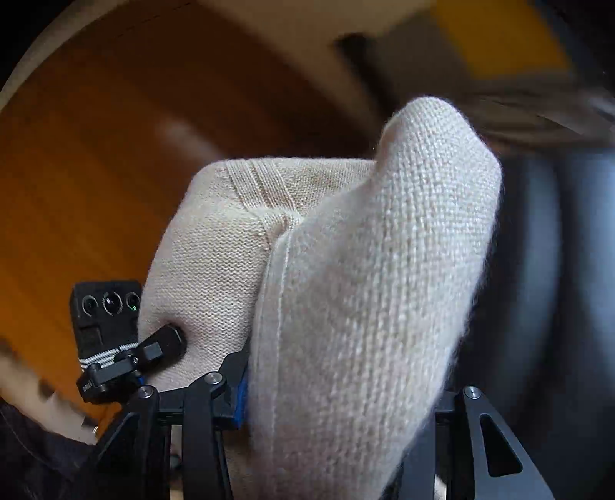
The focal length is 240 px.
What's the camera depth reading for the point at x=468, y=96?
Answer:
50.2cm.
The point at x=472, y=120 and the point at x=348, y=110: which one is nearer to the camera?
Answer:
The point at x=472, y=120.
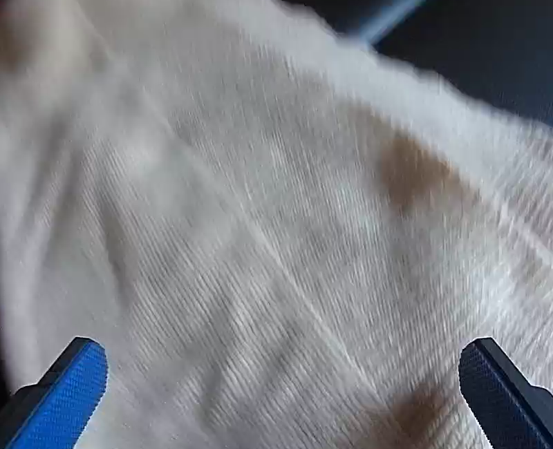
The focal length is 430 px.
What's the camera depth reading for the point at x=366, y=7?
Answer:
31.4cm.
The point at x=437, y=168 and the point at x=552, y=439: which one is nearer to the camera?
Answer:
The point at x=552, y=439.
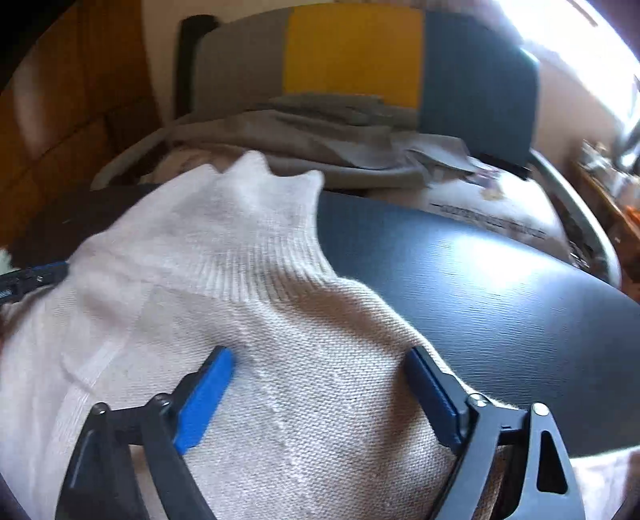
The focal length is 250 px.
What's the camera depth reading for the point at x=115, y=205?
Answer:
24.6cm.
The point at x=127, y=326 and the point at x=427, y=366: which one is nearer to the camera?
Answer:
The point at x=427, y=366.
